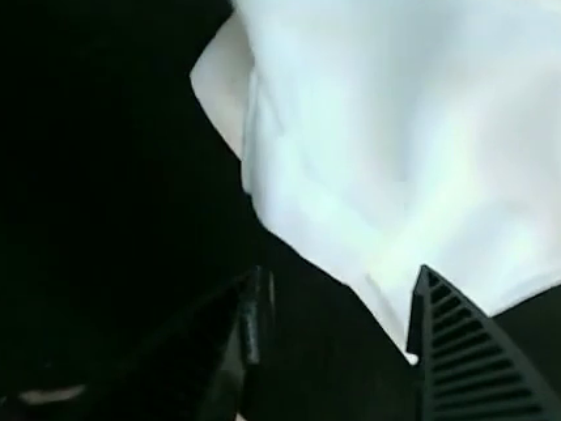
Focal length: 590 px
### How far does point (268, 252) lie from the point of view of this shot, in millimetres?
Roughly 179 millimetres.

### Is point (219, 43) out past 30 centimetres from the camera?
No.

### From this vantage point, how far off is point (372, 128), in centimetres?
Roughly 15.6 centimetres.

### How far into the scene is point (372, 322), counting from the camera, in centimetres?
Roughly 19.0 centimetres.

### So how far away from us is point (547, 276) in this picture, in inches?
Roughly 6.9 inches.

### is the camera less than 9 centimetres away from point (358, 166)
No.

